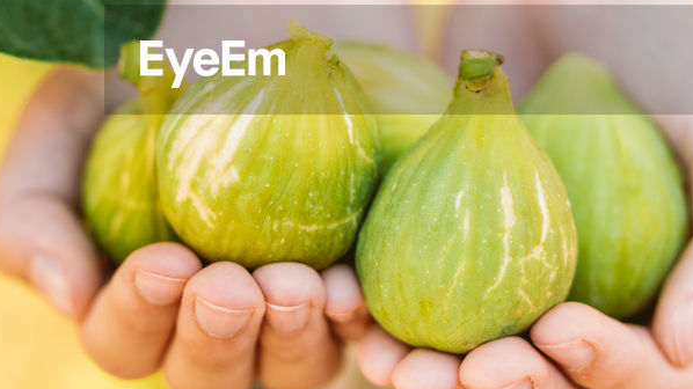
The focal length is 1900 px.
Distance of the green fig located at (469, 226) relative to the spot at pixel (55, 145)? Reply in plain English.
Estimated: 11.4 cm.

What is the depth value of the green fig located at (469, 226)? Reply in plain English.
35.5 cm.

Estimate depth: the spot at pixel (604, 272). Reply in plain English.
Depth: 38.4 cm.

Where along the depth axis is the spot at pixel (94, 296), counting from the camera? Reply in plain English.
Somewhere near 40.1 cm.

Is the spot at pixel (55, 145) farther from the camera than the spot at pixel (297, 184), or is it the other way around? Reply in plain English.
The spot at pixel (55, 145) is the more distant one.

